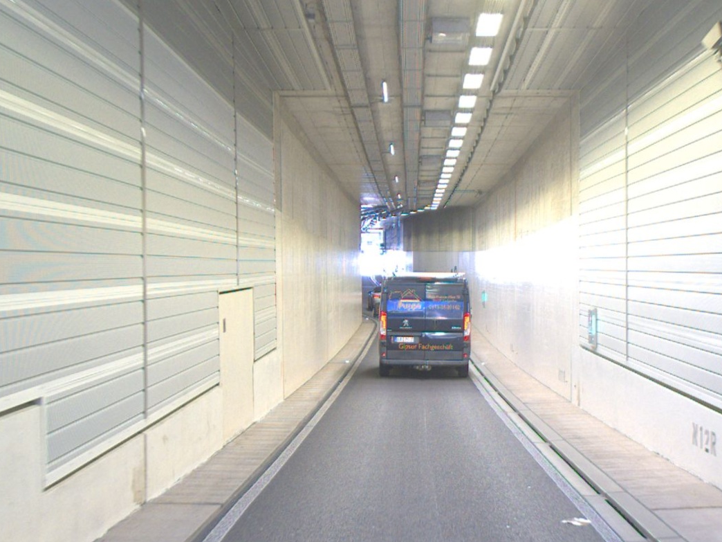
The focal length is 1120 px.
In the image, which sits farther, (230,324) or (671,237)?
(230,324)

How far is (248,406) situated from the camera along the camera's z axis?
1458cm

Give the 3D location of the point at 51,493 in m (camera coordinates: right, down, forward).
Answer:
(-1.80, 1.24, 6.61)

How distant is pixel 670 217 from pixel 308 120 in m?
10.6

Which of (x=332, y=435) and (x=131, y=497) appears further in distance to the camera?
(x=332, y=435)

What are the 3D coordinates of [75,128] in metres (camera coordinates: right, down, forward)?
(-1.78, -0.84, 7.16)

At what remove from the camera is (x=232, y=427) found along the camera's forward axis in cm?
1318

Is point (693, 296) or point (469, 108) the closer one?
point (693, 296)

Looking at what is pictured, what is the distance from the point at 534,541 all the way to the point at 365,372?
1896 cm

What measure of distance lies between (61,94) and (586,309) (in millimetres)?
11636

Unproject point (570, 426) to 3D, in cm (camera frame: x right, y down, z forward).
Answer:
(291, 205, 1526)

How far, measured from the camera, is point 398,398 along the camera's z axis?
20.2 m

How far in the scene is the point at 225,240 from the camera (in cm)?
1287

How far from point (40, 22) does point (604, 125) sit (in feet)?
34.3

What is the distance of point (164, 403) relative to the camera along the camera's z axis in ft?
31.5

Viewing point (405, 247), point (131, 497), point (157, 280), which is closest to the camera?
point (131, 497)

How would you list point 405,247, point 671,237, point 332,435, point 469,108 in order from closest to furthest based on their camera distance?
point 671,237
point 332,435
point 469,108
point 405,247

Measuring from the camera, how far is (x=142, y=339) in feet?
28.9

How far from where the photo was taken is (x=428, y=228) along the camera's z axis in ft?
210

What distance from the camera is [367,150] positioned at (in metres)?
24.1

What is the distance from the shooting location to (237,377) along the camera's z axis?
45.1 ft

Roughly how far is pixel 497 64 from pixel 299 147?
21.2 feet

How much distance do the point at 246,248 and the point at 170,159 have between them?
15.1ft
